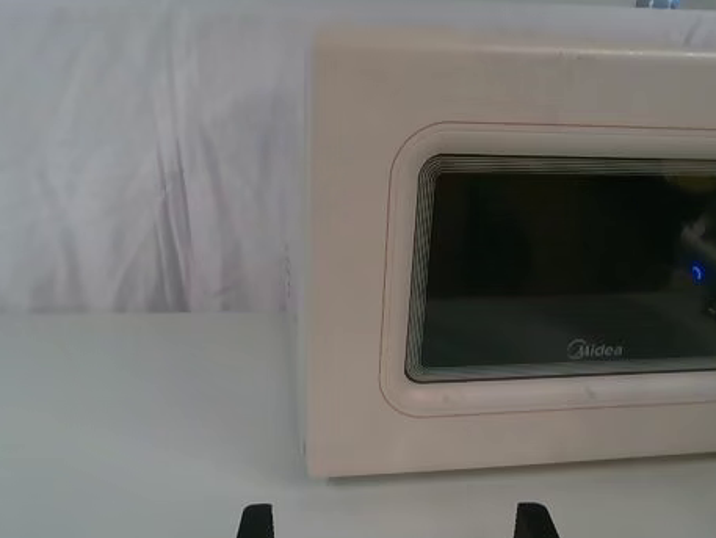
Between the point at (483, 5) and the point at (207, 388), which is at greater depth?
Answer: the point at (483, 5)
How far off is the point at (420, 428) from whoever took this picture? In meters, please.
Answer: around 0.362 metres
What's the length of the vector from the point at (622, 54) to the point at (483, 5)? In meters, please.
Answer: around 0.376 metres
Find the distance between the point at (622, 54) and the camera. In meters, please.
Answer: around 0.303 metres
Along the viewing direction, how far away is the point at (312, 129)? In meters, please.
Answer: around 0.290 metres
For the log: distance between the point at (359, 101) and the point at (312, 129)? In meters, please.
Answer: around 0.025 metres
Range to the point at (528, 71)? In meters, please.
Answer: around 0.298 metres
